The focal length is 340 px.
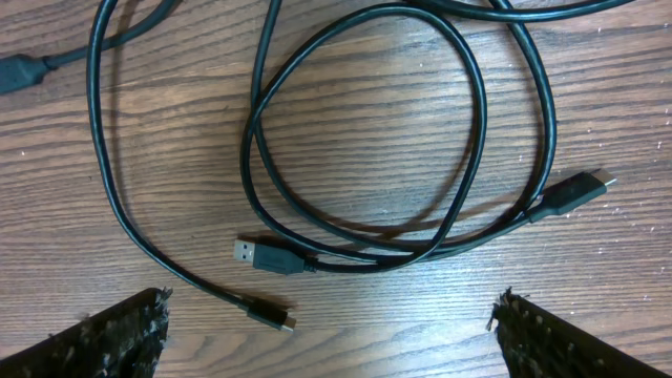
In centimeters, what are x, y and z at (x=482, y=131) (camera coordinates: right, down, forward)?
(6.5, -2.6, 15.3)

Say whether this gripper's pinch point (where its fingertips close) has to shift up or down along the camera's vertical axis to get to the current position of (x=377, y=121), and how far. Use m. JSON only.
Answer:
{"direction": "up", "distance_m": 0.066}

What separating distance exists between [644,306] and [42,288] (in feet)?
1.22

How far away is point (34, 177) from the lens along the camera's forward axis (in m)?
0.19

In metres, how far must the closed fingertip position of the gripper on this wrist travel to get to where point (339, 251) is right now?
0.09

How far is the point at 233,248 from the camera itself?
19.9 centimetres

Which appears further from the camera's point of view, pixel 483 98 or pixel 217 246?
pixel 217 246

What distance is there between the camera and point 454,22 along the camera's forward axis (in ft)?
0.46

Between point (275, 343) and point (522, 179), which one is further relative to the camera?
point (275, 343)

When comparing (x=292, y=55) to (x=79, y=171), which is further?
(x=79, y=171)

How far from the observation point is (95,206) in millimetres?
196

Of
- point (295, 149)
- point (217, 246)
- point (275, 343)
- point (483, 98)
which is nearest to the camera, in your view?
point (483, 98)

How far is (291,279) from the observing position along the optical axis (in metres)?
0.20

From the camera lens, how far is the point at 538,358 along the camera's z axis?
7.8cm

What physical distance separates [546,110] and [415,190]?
6.7cm

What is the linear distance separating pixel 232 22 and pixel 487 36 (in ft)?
0.36

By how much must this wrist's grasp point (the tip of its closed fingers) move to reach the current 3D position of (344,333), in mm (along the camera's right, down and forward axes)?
(5, 58, 122)

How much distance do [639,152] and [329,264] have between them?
0.16 metres

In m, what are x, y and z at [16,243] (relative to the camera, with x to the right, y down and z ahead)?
(-0.203, 0.033, 0.213)

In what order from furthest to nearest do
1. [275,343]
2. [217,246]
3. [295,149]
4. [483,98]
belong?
1. [275,343]
2. [217,246]
3. [295,149]
4. [483,98]

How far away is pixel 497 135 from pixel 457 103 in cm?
2.5

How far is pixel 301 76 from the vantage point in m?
0.16

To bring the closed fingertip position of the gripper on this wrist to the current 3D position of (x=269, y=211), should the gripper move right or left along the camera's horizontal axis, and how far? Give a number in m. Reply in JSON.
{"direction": "left", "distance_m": 0.036}

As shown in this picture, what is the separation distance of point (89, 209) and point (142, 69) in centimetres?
9.3

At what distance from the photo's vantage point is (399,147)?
0.541ft

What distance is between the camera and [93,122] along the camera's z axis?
16.4 cm

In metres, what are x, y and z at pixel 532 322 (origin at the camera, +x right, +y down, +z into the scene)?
(0.047, 0.032, 0.081)
